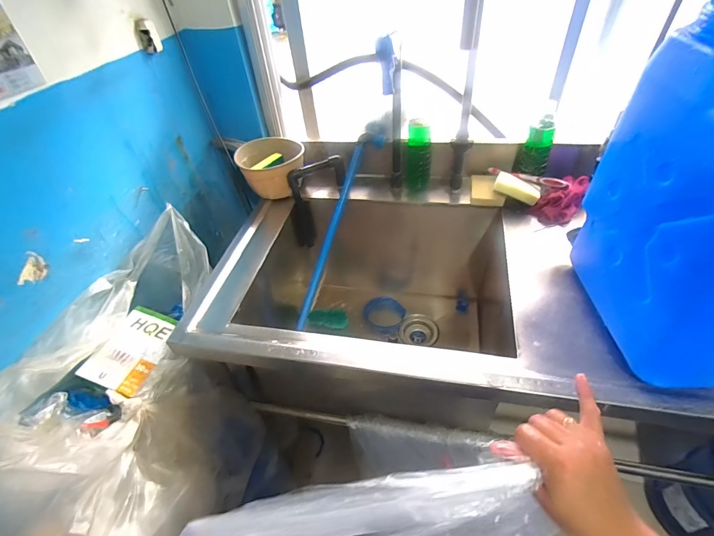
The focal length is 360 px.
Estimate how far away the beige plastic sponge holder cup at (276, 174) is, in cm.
95.3
